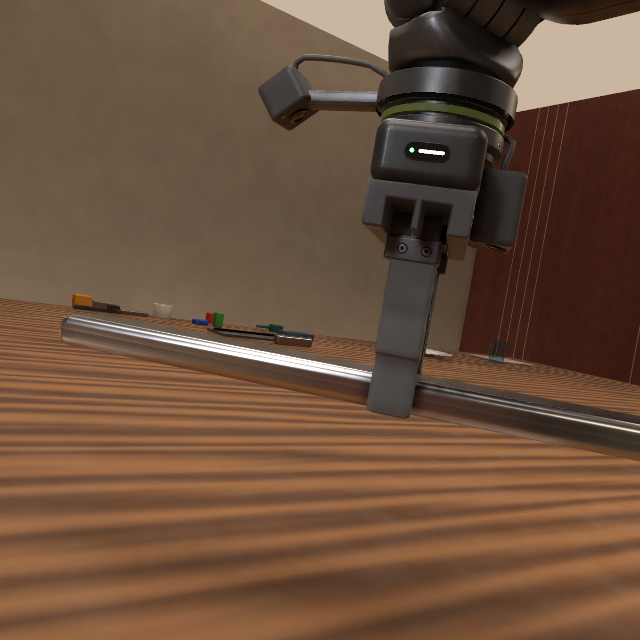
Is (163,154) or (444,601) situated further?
(163,154)

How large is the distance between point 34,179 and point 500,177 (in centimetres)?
524.5

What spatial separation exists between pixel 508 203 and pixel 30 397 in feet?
1.980

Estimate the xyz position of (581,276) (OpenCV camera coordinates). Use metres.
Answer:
(2.893, -0.481, 6.576)

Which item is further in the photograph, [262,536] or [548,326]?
[548,326]

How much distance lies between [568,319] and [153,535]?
22.623 ft

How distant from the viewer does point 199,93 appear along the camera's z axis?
18.008 ft

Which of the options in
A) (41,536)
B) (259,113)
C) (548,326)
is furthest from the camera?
(548,326)

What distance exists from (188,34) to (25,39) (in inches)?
54.22

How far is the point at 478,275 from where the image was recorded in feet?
25.478

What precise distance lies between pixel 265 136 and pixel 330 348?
14.583ft

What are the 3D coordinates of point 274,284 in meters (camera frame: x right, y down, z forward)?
(-0.474, -0.370, 6.196)

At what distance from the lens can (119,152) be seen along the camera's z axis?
5.161 m

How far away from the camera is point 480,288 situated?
303.74 inches

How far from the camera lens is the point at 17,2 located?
15.079 ft

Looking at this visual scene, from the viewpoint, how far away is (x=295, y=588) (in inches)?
13.74

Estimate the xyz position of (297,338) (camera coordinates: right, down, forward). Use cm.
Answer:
(-6.9, 5.7, 182.4)

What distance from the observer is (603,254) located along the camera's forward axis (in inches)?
251.76

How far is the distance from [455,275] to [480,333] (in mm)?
812

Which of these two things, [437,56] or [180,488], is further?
[180,488]

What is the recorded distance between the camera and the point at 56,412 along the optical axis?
64.1 cm

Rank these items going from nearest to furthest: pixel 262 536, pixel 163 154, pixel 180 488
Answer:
pixel 262 536, pixel 180 488, pixel 163 154

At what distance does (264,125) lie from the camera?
5.897 meters
